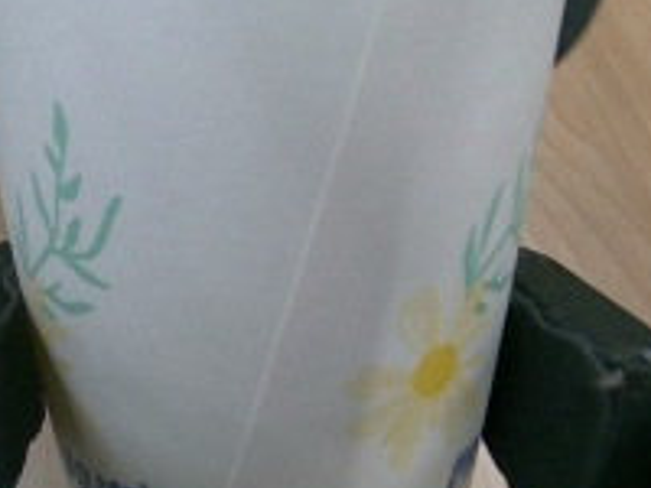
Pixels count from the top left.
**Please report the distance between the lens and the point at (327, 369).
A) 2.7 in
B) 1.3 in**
A) 2.7 in

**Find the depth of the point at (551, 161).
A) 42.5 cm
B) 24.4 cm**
B) 24.4 cm

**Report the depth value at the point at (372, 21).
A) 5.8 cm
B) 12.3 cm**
A) 5.8 cm

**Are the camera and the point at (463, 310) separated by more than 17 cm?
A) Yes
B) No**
B) No

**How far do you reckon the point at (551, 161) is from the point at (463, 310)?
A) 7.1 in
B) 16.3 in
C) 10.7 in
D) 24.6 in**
A) 7.1 in

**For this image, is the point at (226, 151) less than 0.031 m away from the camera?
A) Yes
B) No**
B) No

